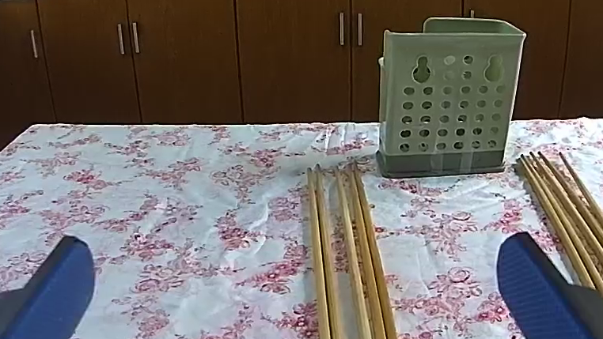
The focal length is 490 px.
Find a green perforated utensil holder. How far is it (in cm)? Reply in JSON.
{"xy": [449, 80], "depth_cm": 42.7}
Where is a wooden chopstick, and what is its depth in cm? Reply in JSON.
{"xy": [356, 177], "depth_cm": 45.9}
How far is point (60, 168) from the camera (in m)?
0.486
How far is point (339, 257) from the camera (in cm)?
35.2
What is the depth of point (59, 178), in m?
0.467
